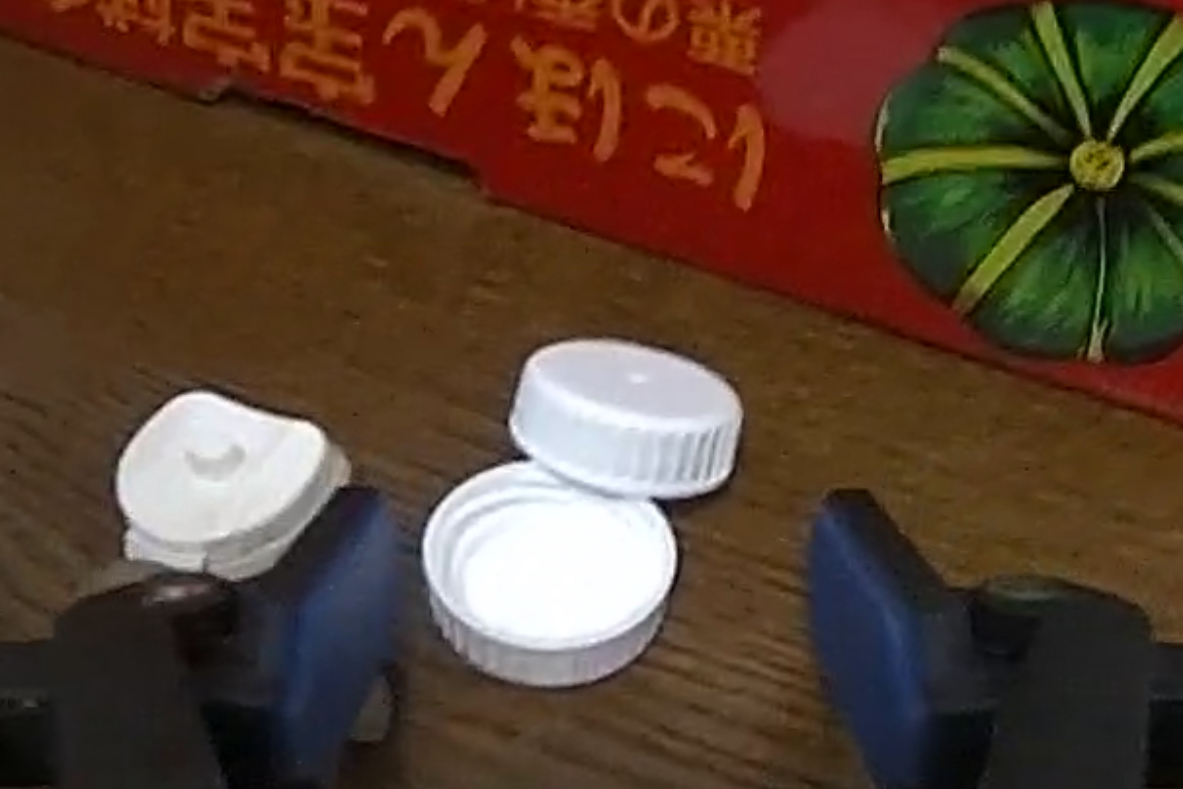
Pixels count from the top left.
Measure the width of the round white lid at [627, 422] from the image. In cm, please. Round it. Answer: About 3 centimetres across.
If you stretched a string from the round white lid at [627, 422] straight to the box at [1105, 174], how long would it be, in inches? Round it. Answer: approx 3 inches
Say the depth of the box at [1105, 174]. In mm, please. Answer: 191 millimetres.
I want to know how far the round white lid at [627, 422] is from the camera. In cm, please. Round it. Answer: I'd say 18 centimetres.
